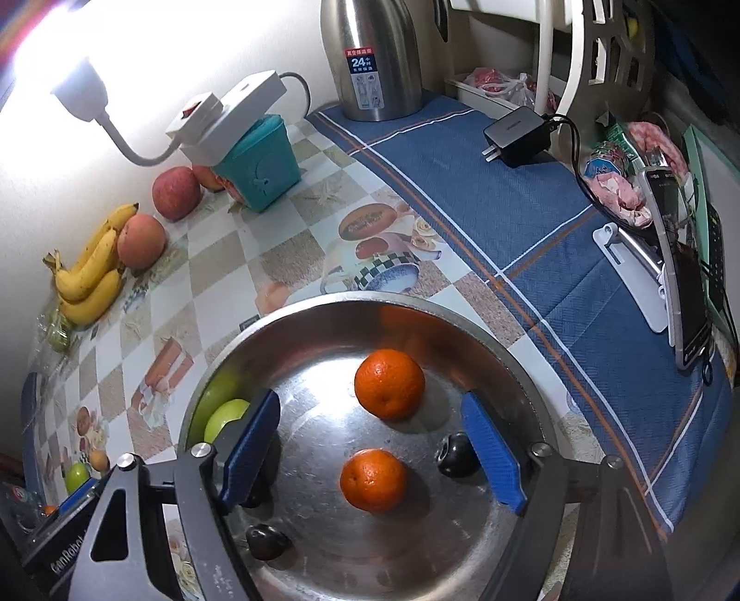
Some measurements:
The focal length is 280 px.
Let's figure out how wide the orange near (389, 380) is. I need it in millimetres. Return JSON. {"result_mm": 38}
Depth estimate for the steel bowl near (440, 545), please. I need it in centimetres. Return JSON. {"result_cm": 12.8}
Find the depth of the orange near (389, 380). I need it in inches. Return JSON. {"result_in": 5.7}
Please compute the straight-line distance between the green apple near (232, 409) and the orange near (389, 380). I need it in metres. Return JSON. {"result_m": 0.100}
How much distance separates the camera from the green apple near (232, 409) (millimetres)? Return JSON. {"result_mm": 157}
